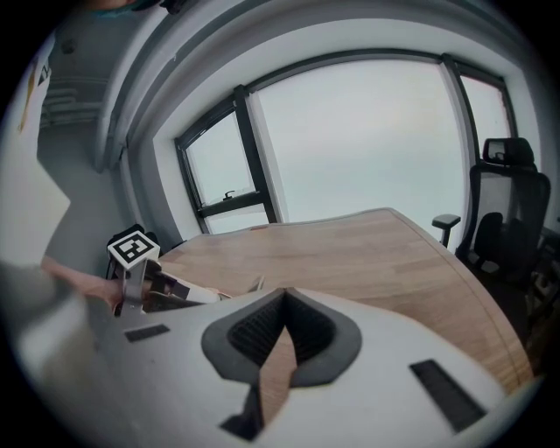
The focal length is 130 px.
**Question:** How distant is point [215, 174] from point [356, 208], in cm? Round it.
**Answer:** That's roughly 129 cm.

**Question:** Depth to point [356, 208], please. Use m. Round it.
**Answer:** The depth is 0.88 m.

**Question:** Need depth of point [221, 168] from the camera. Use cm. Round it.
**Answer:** Close to 114 cm.

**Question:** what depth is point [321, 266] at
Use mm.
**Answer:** Point [321, 266] sits about 307 mm away.

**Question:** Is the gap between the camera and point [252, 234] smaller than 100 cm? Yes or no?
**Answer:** Yes.

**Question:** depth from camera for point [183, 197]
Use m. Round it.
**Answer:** Point [183, 197] sits about 1.21 m away.

